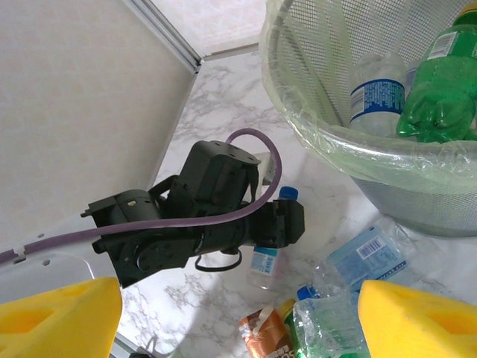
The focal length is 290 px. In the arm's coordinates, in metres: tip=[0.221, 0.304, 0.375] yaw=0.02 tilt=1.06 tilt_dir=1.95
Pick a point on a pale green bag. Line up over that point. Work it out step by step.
Pale green bag: pixel (328, 142)
Spot straight below the gripper: (397, 335)
Gap right in the image: about 0.018 m, after correcting for the viewing angle (in raw pixels, the point is left of the landing spot)
Gap up in the image: about 0.103 m
Image right, in the arm's axes = (cos(yaw), sin(yaw)) = (cos(0.02), sin(0.02)) = (1.000, 0.020)
Image up, in the arm's axes = (-sin(yaw), cos(yaw)) = (-0.020, 1.000)
Move = gap right * image right + gap up * image up = 0.018 * (1.000, 0.020) + 0.103 * (-0.020, 1.000) = (0.016, 0.103) m
New position = tip + move = (0.221, 0.304) + (0.016, 0.103) = (0.237, 0.407) m
Length of the move = sqrt(0.016^2 + 0.103^2) = 0.104 m
Lined up before the move (within 0.02 m)? 0.104 >= 0.02, so no
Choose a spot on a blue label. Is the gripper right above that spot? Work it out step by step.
Blue label: pixel (376, 92)
Spot straight below the gripper: (397, 335)
Gap right in the image: about 0.056 m, after correcting for the viewing angle (in raw pixels, the point is left of the landing spot)
Gap up in the image: about 0.225 m
Image right, in the arm's axes = (cos(yaw), sin(yaw)) = (cos(0.02), sin(0.02)) = (1.000, 0.020)
Image up, in the arm's axes = (-sin(yaw), cos(yaw)) = (-0.020, 1.000)
Move = gap right * image right + gap up * image up = 0.056 * (1.000, 0.020) + 0.225 * (-0.020, 1.000) = (0.052, 0.226) m
New position = tip + move = (0.221, 0.304) + (0.052, 0.226) = (0.273, 0.530) m
Length of the move = sqrt(0.052^2 + 0.226^2) = 0.232 m
Lined up (within 0.02 m)? 0.232 >= 0.02, so no
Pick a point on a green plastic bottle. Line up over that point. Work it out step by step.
Green plastic bottle: pixel (436, 89)
Spot straight below the gripper: (397, 335)
Gap right in the image: about 0.103 m
Gap up in the image: about 0.196 m
Image right, in the arm's axes = (cos(yaw), sin(yaw)) = (cos(0.02), sin(0.02)) = (1.000, 0.020)
Image up, in the arm's axes = (-sin(yaw), cos(yaw)) = (-0.020, 1.000)
Move = gap right * image right + gap up * image up = 0.103 * (1.000, 0.020) + 0.196 * (-0.020, 1.000) = (0.099, 0.198) m
New position = tip + move = (0.221, 0.304) + (0.099, 0.198) = (0.320, 0.502) m
Length of the move = sqrt(0.099^2 + 0.198^2) = 0.221 m
Lined up before the move (within 0.02 m)? 0.221 >= 0.02, so no
